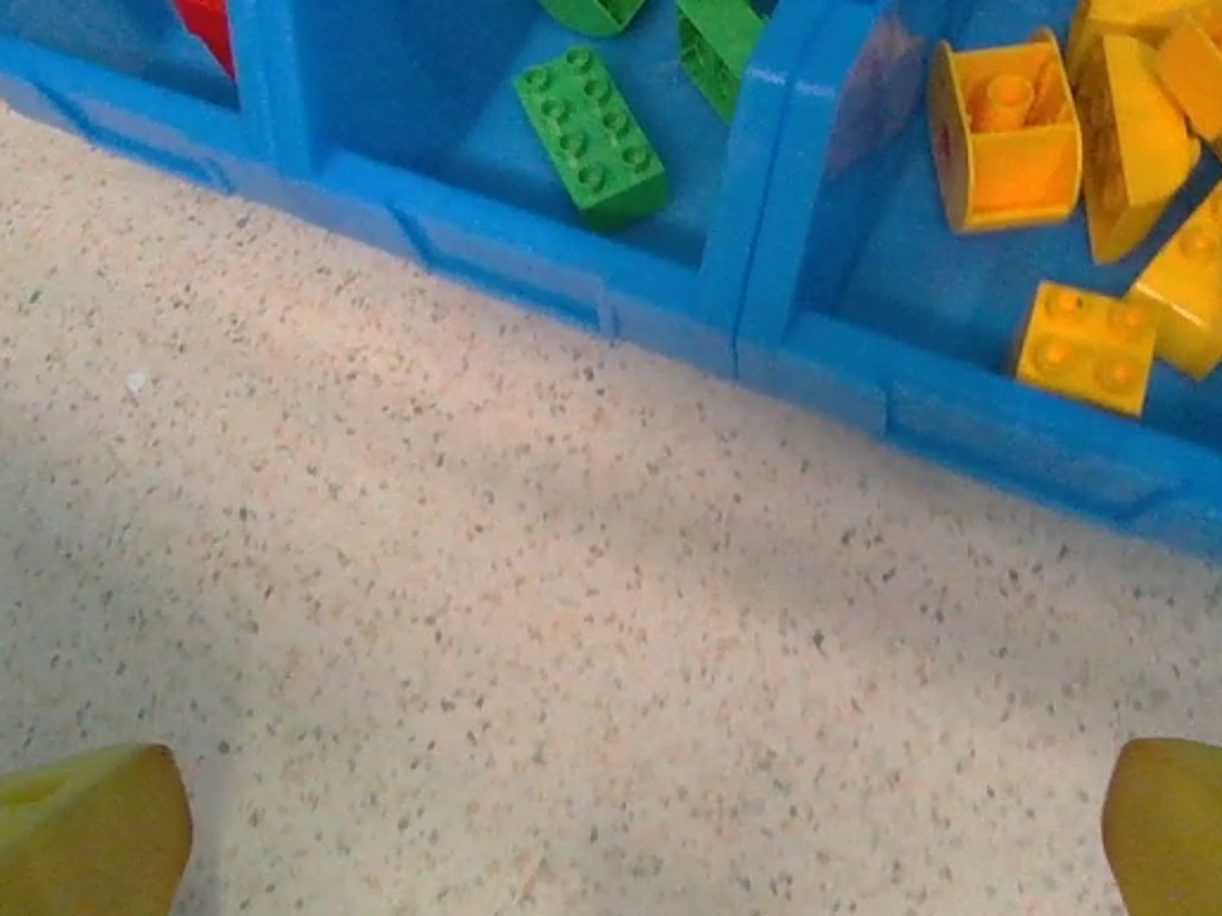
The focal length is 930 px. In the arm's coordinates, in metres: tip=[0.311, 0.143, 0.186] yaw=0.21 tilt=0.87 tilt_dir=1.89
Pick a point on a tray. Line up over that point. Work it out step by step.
Tray: at (983, 425)
Spot straight below the gripper: (724, 825)
Gap right in the image ≈ 0.070 m
Gap up in the image ≈ 0.090 m
Image right, in the arm's axes = (cos(yaw), sin(yaw)) = (cos(0.21), sin(0.21)) = (0.978, 0.208)
Image up, in the arm's axes = (-sin(yaw), cos(yaw)) = (-0.208, 0.978)
Move = gap right · image right + gap up · image up = 0.070 · (0.978, 0.208) + 0.090 · (-0.208, 0.978) = (0.050, 0.103) m
Target = tip + move = (0.311, 0.143) + (0.050, 0.103) = (0.361, 0.246) m
Distance to move = √(0.050² + 0.103²) = 0.114 m
Lined up before moving (within 0.02 m)? 0.114 ≥ 0.02, so no
